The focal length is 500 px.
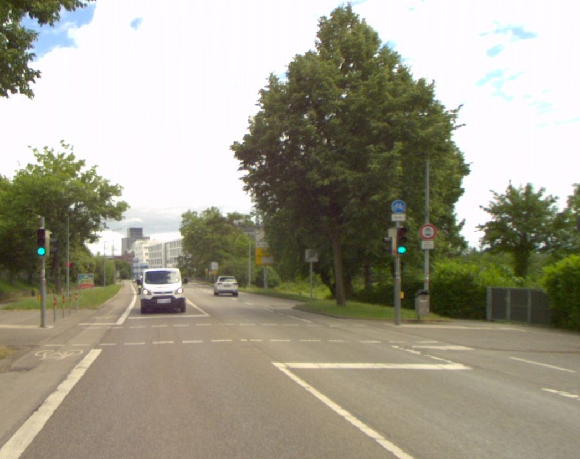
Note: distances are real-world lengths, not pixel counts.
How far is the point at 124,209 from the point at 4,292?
46.5ft

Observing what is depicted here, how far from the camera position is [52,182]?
29.2m

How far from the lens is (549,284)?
72.6 ft

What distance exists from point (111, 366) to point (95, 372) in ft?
2.37

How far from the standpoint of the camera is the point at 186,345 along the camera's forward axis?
11.7 meters

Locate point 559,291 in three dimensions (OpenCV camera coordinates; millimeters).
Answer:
(8967, 2396, 21358)

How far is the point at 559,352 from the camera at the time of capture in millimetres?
12905

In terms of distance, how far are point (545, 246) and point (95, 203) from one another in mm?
43221

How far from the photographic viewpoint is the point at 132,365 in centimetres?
898

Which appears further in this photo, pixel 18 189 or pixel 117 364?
pixel 18 189

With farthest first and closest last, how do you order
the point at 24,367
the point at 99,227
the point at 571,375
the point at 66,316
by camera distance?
1. the point at 99,227
2. the point at 66,316
3. the point at 571,375
4. the point at 24,367

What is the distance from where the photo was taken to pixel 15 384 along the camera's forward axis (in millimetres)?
7066

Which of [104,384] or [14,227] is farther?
[14,227]

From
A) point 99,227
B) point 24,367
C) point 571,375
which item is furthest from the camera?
point 99,227

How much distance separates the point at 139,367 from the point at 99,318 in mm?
11356

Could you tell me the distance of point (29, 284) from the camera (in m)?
50.7

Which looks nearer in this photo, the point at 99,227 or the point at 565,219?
the point at 99,227

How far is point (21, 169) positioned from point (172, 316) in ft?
65.5

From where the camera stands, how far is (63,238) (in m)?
32.5

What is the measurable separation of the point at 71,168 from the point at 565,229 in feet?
169

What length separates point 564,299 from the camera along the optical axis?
2090 cm

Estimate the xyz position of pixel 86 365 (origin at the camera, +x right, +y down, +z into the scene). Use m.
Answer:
(-4.05, 2.62, 9.01)

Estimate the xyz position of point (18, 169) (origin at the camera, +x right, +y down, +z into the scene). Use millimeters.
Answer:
(-19407, -4457, 32400)
